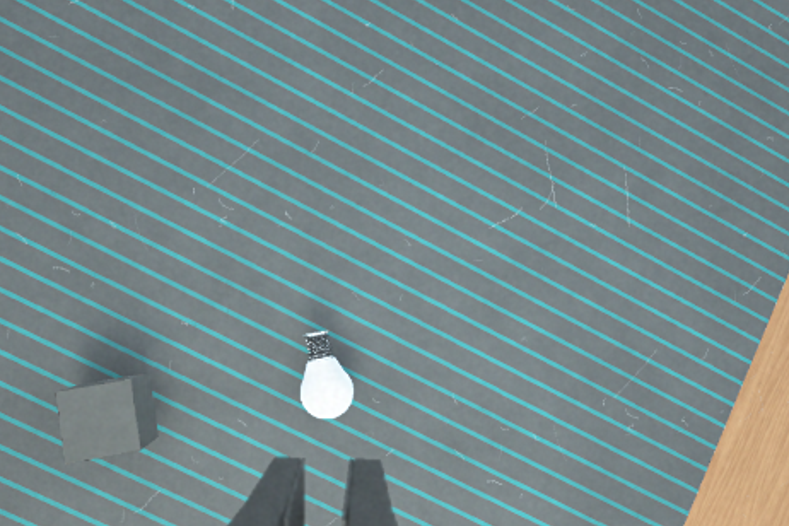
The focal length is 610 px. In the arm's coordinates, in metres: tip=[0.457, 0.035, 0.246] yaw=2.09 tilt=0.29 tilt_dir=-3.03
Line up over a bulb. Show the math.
Bulb: at (325, 379)
Going straight down, the gripper lands at: (318, 392)
Gap right in the picture: about 0.003 m
Gap up in the picture: about 0.007 m
Picture right, in the arm's axes = (cos(yaw), sin(yaw)) = (cos(2.09), sin(2.09)) = (-0.496, 0.868)
Picture up, in the arm's axes = (-sin(yaw), cos(yaw)) = (-0.868, -0.496)
Move = gap right * picture right + gap up * picture up = 0.003 * (-0.496, 0.868) + 0.007 * (-0.868, -0.496) = (-0.008, -0.001) m
Goal = tip + move = (0.457, 0.035) + (-0.008, -0.001) = (0.449, 0.034) m
Length of the move = sqrt((-0.008)^2 + (-0.001)^2) = 0.008 m
Already lined up (within 0.02 m)? 0.008 < 0.02, so yes
